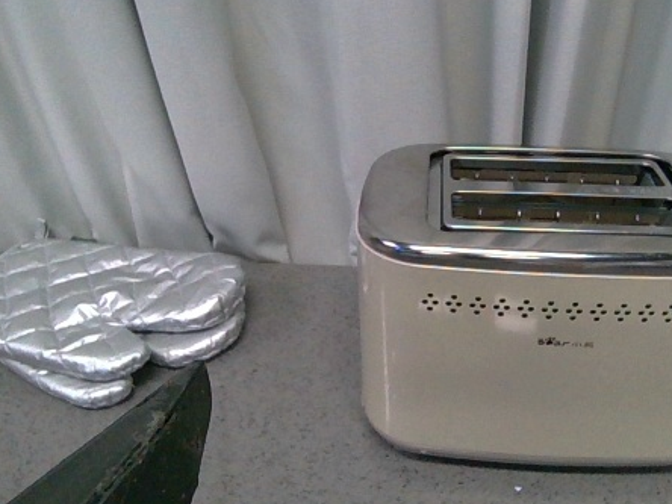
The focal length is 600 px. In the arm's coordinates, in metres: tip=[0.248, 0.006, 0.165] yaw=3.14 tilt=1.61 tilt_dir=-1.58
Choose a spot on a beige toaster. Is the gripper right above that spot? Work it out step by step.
Beige toaster: pixel (557, 298)
Spot straight below the gripper: below the picture
Error right in the picture ≈ 0.077 m
Error up in the picture ≈ 0.199 m
Picture right, in the arm's axes = (cos(yaw), sin(yaw)) = (cos(3.14), sin(3.14)) = (-1.000, 0.002)
Picture up, in the arm's axes = (-sin(yaw), cos(yaw)) = (-0.002, -1.000)
Move = error right × picture right + error up × picture up = 0.077 × (-1.000, 0.002) + 0.199 × (-0.002, -1.000) = (-0.077, -0.199) m
New position = tip + move = (0.248, 0.006) + (-0.077, -0.199) = (0.171, -0.193) m
Distance to move = √((-0.077)² + (-0.199)²) = 0.213 m
Lined up (within 0.02 m)? 0.213 ≥ 0.02, so no
